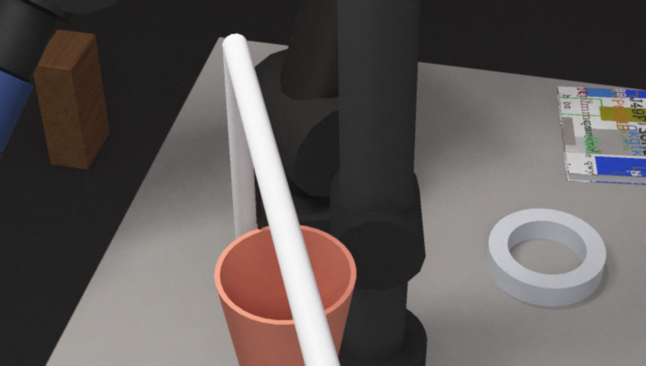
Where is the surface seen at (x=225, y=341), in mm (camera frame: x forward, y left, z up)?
(1072, 89, -145)

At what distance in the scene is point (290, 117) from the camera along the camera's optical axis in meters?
1.103

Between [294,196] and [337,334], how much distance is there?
0.521 meters

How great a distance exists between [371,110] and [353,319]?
223 millimetres

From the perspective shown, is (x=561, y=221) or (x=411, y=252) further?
(x=561, y=221)

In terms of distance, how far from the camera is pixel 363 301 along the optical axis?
96.5cm

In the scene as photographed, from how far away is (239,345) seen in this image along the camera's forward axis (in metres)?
0.660

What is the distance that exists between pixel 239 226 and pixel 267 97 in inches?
15.08

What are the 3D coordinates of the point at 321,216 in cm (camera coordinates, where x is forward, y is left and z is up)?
(115.2, 0.2, -3.3)

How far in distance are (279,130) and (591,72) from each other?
80.26 inches

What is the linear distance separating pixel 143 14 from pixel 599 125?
211.3cm

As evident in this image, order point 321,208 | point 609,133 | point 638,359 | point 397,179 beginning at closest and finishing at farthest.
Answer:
point 397,179, point 638,359, point 321,208, point 609,133

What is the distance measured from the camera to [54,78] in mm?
2545

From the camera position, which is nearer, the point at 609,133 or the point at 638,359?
the point at 638,359

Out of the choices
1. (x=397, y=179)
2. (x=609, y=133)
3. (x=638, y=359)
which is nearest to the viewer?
(x=397, y=179)

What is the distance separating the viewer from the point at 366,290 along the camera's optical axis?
956mm

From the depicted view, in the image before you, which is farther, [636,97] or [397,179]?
[636,97]

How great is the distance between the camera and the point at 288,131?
1.101 metres

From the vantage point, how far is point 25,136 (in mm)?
2798

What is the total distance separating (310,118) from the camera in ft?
3.574

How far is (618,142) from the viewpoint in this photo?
1278 millimetres

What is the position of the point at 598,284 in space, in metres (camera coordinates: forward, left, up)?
(1.122, -0.263, -0.097)

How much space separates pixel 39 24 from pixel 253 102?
39.5cm
